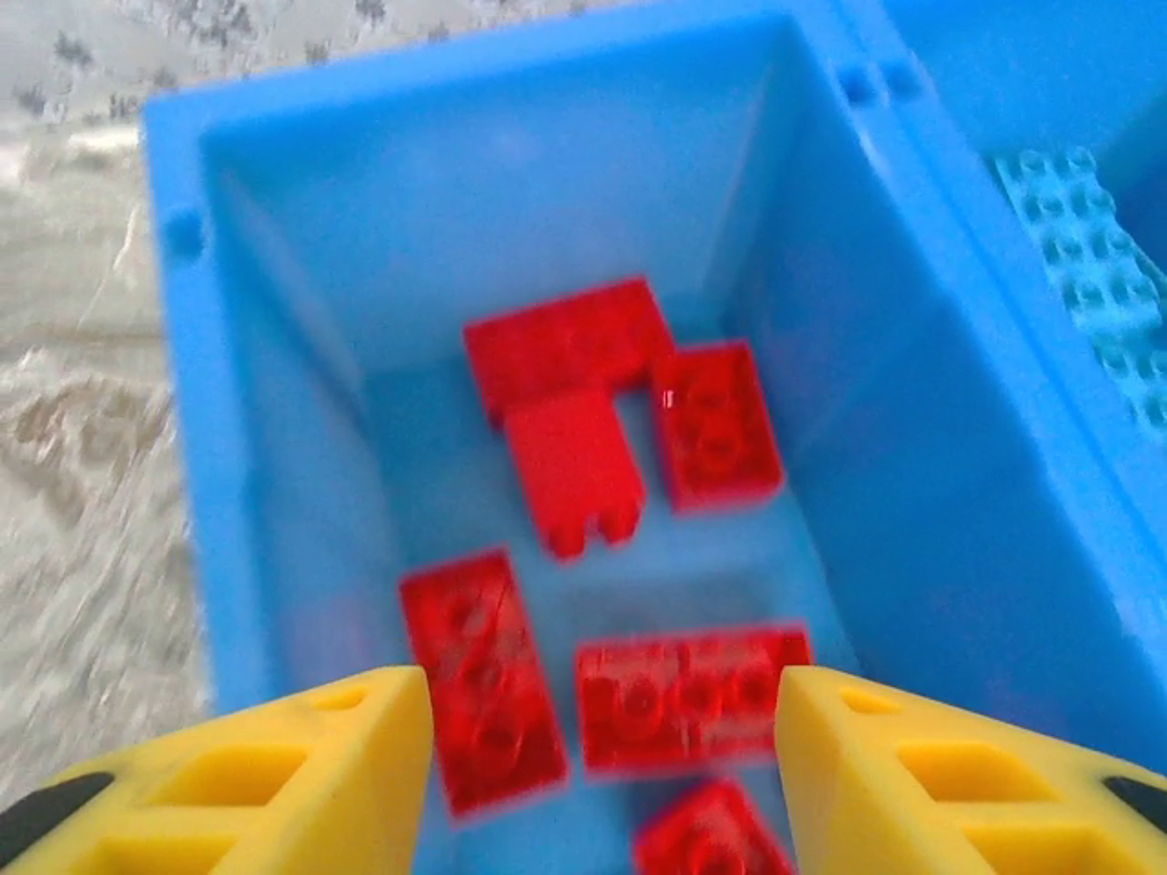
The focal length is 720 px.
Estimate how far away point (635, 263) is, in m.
0.23
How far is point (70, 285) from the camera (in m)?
0.26
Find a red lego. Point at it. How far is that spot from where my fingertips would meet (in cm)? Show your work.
Where the fingertips would meet: at (602, 707), depth ≈ 9.3 cm
Red lego: at (496, 730), depth ≈ 18.5 cm
Forward = object depth - fingertip depth = 18.5 - 9.3 = 9.2 cm
Right of the fingertips ≈ -2.6 cm
Down from the fingertips ≈ 4.1 cm
Distance = √(forward² + right² + down²) = √(9.2² + (-2.6)² + 4.1²) = 10.4 cm
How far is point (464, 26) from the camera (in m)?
0.31
